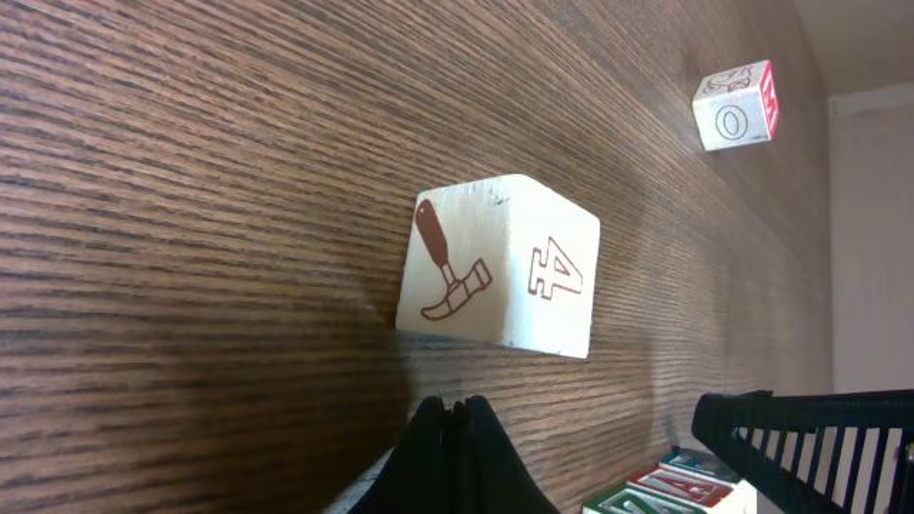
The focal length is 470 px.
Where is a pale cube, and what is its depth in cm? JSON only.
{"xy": [500, 271], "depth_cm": 7.9}
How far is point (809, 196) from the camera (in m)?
0.490
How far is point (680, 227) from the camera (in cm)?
21.8
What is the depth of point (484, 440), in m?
0.073
